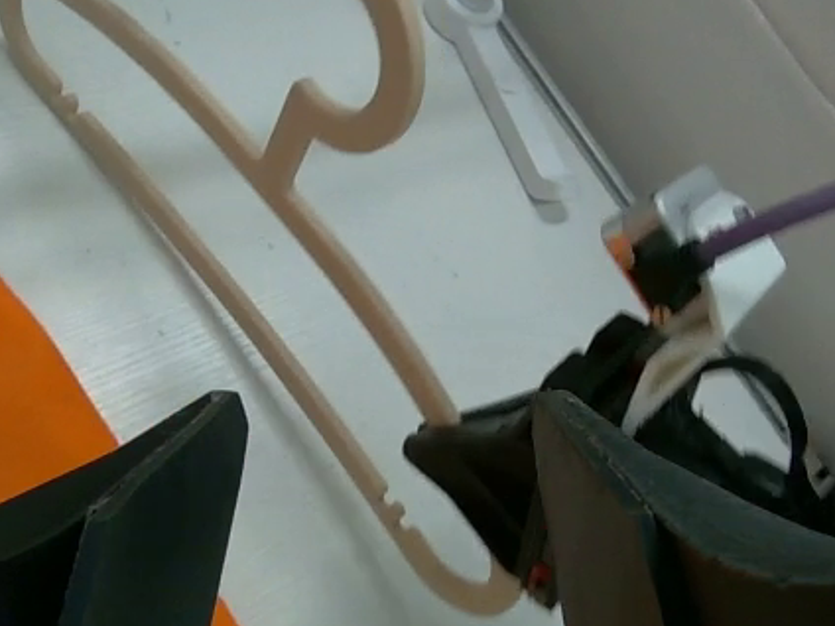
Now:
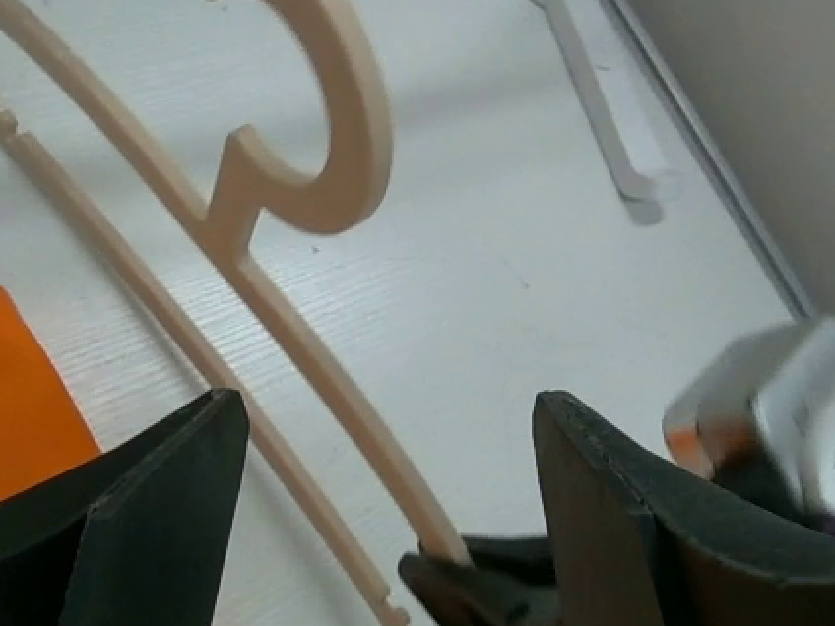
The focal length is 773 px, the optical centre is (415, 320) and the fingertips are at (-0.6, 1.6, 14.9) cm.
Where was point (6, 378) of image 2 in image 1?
[6, 356]
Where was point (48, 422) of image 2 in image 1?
[47, 395]
